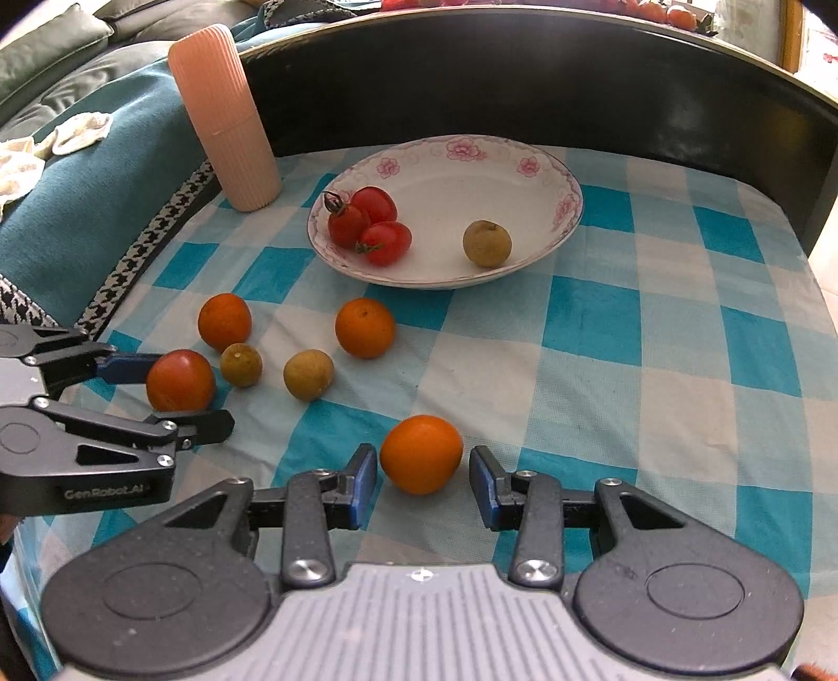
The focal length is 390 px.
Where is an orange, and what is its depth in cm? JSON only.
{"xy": [421, 453], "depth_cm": 13.0}
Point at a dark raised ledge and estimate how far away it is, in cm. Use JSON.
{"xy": [524, 79], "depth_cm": 24.6}
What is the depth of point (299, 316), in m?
0.233
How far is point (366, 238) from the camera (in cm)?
22.1
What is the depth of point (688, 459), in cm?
14.3
